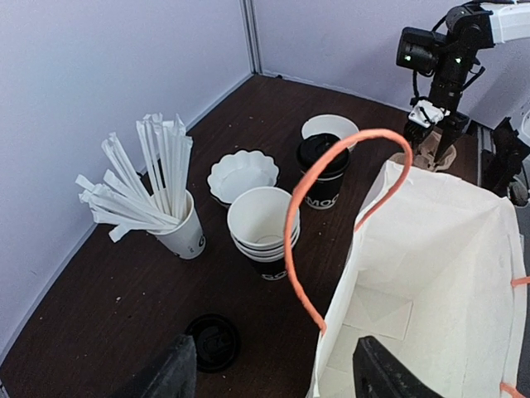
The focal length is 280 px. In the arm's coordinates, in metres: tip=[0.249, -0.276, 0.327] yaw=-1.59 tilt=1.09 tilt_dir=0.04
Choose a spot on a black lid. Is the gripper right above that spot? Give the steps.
Black lid: pixel (216, 337)
Where the gripper would land: (298, 382)
Offset right in the picture: about -0.119 m
Offset up in the picture: about 0.065 m
Picture right, in the arm's axes = (cos(yaw), sin(yaw)) = (cos(-1.59), sin(-1.59)) = (-0.019, -1.000)
Picture up, in the arm's axes = (-sin(yaw), cos(yaw)) = (1.000, -0.019)
Move = offset right * picture right + offset up * picture up = -0.119 * (-0.019, -1.000) + 0.065 * (1.000, -0.019) = (0.067, 0.118) m
Target = tip + move = (0.249, -0.276) + (0.067, 0.118) = (0.316, -0.158) m
Length of the move = sqrt(0.067^2 + 0.118^2) = 0.136 m
Lined up (within 0.02 m)? 0.136 >= 0.02, so no
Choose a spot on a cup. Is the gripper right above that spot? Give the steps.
Cup: pixel (323, 195)
Where the gripper would land: (298, 382)
Offset right in the picture: about 0.053 m
Offset up in the picture: about 0.289 m
Picture right, in the arm's axes = (cos(yaw), sin(yaw)) = (cos(-1.59), sin(-1.59)) = (-0.019, -1.000)
Picture up, in the arm's axes = (-sin(yaw), cos(yaw)) = (1.000, -0.019)
Move = offset right * picture right + offset up * picture up = 0.053 * (-0.019, -1.000) + 0.289 * (1.000, -0.019) = (0.288, -0.058) m
Target = tip + move = (0.249, -0.276) + (0.288, -0.058) = (0.537, -0.334) m
Length of the move = sqrt(0.288^2 + (-0.058)^2) = 0.294 m
Lined up (within 0.02 m)? 0.294 >= 0.02, so no
